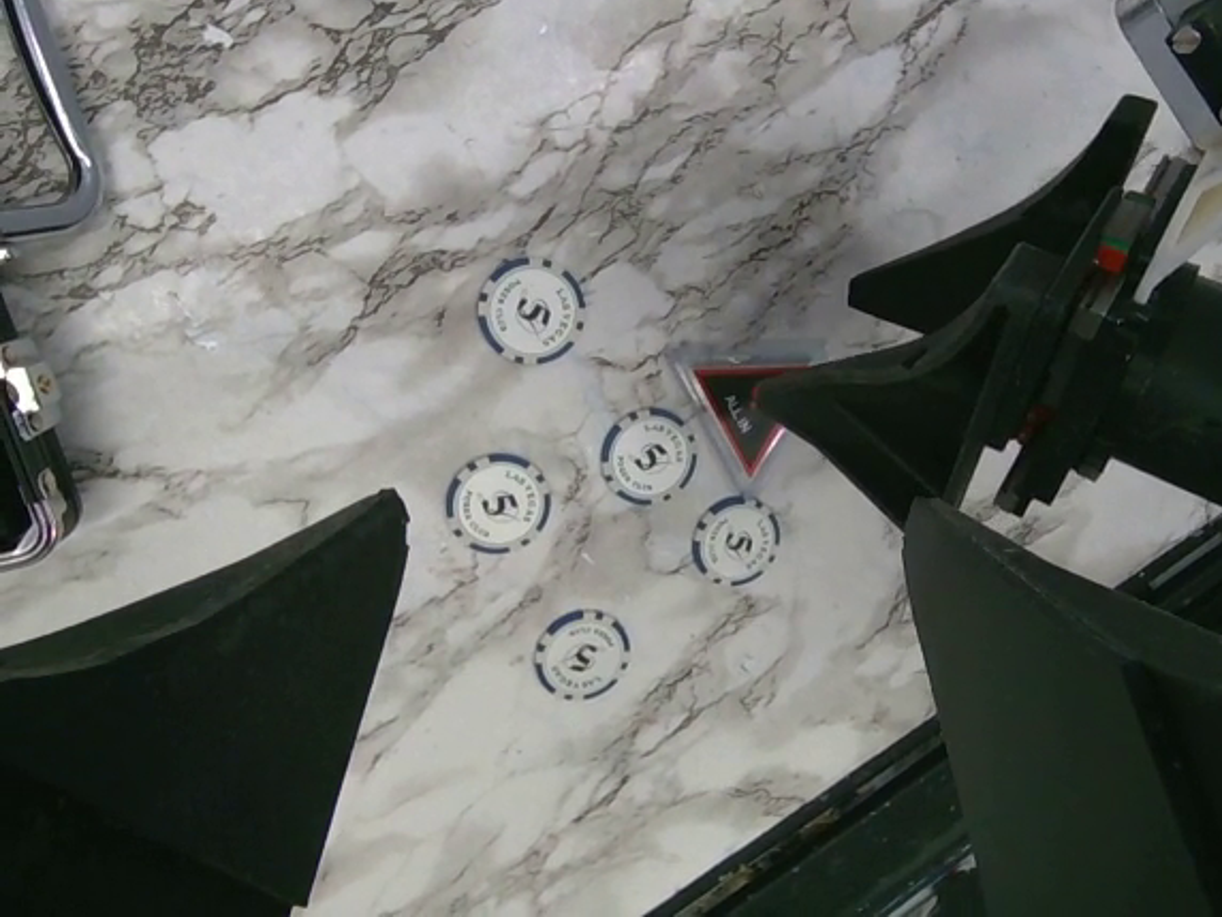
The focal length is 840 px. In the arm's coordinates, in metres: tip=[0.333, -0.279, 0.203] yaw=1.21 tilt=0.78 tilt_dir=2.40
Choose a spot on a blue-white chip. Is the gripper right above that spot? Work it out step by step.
Blue-white chip: at (535, 306)
Spot straight below the gripper: (507, 388)
Gap right in the image ≈ 0.011 m
Gap up in the image ≈ 0.031 m
Image right, in the arm's axes = (cos(yaw), sin(yaw)) = (cos(1.21), sin(1.21)) = (0.353, 0.936)
Image up, in the arm's axes = (-sin(yaw), cos(yaw)) = (-0.936, 0.353)
Move = gap right × image right + gap up × image up = 0.011 × (0.353, 0.936) + 0.031 × (-0.936, 0.353) = (-0.025, 0.021) m
New position = tip + move = (0.333, -0.279) + (-0.025, 0.021) = (0.308, -0.258) m
Length of the move = √((-0.025)² + 0.021²) = 0.033 m
Lined up (within 0.02 m)? 0.033 ≥ 0.02, so no
